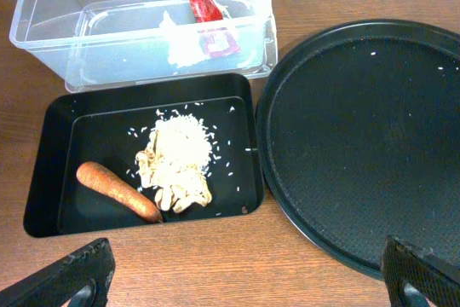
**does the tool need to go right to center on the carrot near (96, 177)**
No.

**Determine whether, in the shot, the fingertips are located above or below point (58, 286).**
Above.

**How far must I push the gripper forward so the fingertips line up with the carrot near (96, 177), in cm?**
21 cm.

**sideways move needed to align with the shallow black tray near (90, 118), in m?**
0.23 m to the left.

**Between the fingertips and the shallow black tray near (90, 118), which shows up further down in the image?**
The fingertips.

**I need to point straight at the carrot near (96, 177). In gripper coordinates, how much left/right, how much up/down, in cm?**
18 cm to the left, 10 cm down.

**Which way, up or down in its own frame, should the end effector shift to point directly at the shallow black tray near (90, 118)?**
Down.

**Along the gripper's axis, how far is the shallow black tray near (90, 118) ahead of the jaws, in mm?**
303 mm.

